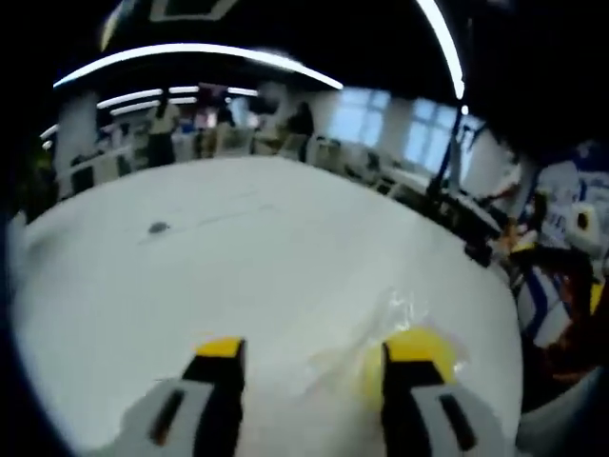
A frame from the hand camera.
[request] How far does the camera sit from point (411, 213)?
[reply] About 0.60 m.
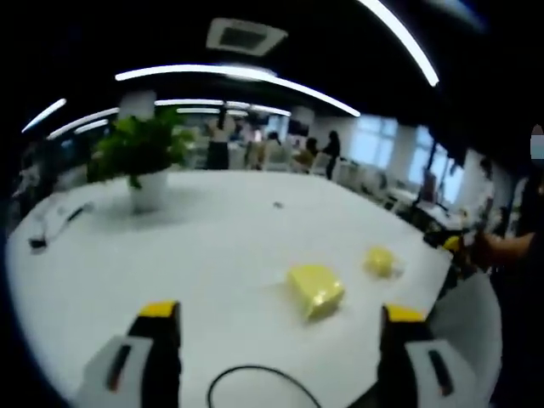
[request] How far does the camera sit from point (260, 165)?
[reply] About 2.86 m.
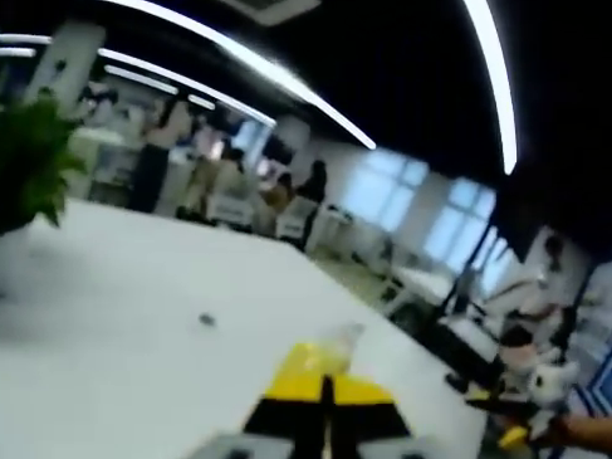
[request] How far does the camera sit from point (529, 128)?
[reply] About 2.02 m.
